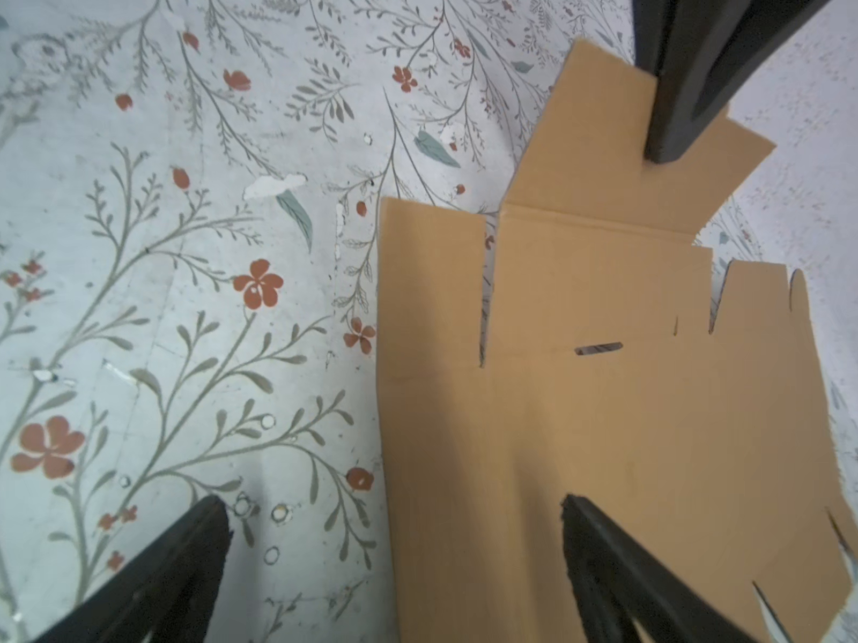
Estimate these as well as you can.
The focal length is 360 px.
Q1. How deep is the cardboard at pixel <677, 427> relative to the fingertips, in the gripper's pointing direction in inches? Tell me briefly.
A1. That'd be 3.8 in.

Q2. From the wrist camera, does the cardboard at pixel <677, 427> show up left or right of the gripper? Tell me briefly.
A2. Should be right.

